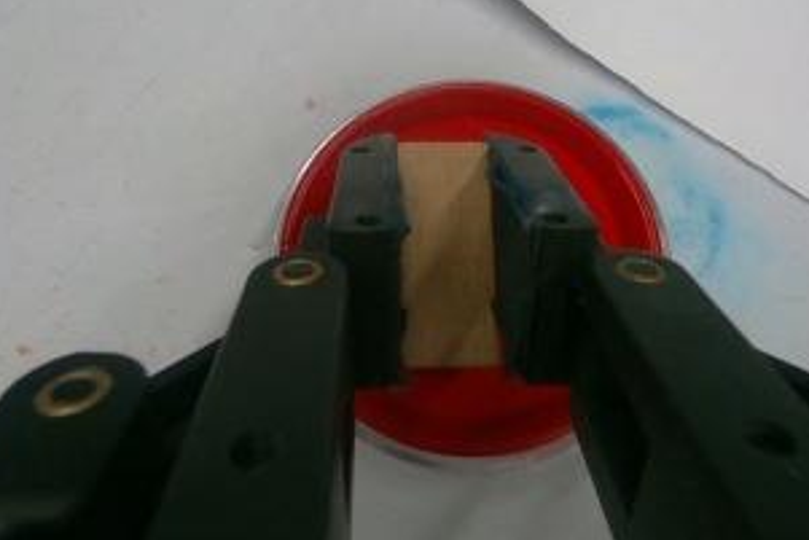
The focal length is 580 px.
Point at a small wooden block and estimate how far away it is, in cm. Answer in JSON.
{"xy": [447, 253], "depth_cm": 9.8}
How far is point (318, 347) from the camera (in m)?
0.063
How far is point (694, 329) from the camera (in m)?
0.066
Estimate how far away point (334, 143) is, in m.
0.121
